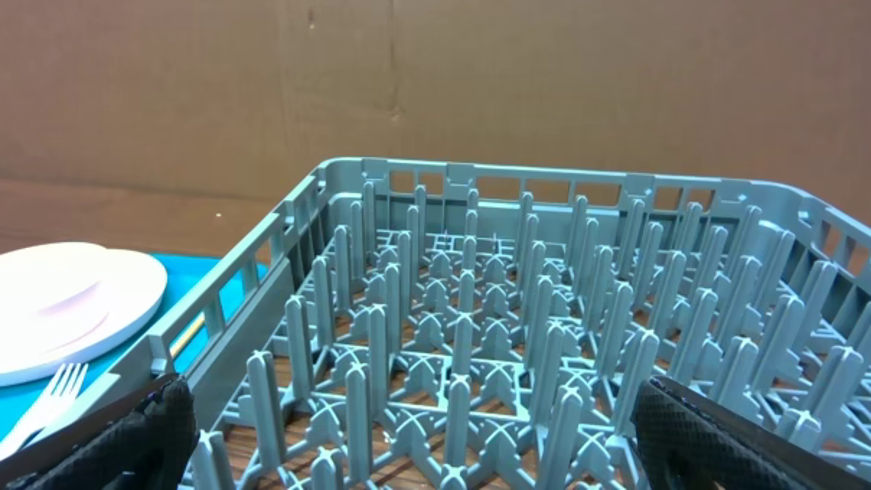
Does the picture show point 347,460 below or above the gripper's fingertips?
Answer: below
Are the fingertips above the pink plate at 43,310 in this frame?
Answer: no
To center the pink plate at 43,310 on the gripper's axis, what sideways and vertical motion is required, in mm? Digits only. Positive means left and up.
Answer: 272, -124
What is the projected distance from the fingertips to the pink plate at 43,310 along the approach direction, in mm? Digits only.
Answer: 210
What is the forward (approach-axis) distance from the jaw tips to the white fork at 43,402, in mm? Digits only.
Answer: 164
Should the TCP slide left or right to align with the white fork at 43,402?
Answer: left
